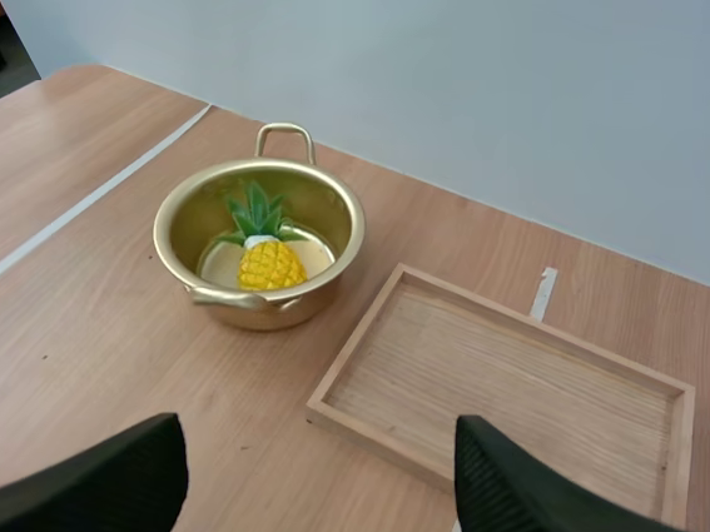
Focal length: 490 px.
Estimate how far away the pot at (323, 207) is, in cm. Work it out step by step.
True size ≈ 15.9 cm
Opposite edges: (212, 167), (318, 310)
Size in the image = √((318 - 212)² + (310 - 167)²) = 178 px
Depth = focal length · true size / size in the image = 490 · 15.9 / 178 = 43.8 cm
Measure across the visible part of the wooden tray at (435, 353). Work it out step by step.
True size ≈ 25.9 cm
Opposite edges: (347, 344), (686, 487)
Size in the image = √((686 - 347)² + (487 - 344)²) = 368 px
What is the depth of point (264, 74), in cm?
54.1
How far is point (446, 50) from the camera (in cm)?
43.3
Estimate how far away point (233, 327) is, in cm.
40.8
